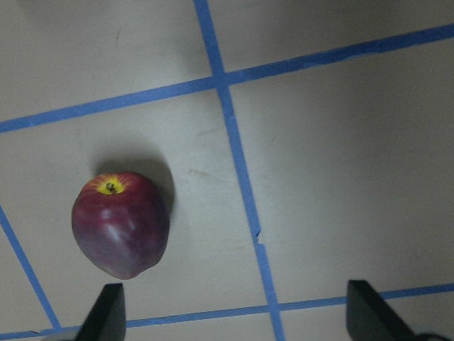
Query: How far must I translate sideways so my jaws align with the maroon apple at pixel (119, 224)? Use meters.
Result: left 0.078 meters
